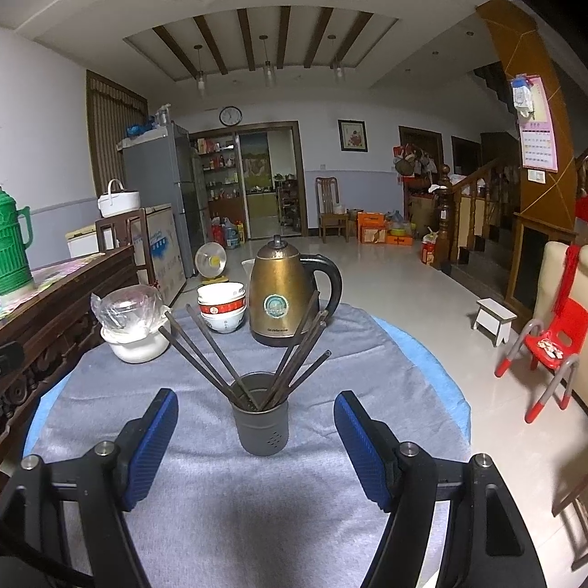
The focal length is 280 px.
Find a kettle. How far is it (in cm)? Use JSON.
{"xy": [282, 286], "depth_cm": 57.4}
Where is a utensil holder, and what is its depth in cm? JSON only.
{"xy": [261, 431], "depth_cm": 34.3}
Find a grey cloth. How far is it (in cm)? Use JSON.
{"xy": [229, 517], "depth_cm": 28.5}
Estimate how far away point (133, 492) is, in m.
0.072
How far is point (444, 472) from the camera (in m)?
0.067
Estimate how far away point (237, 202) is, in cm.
451.6
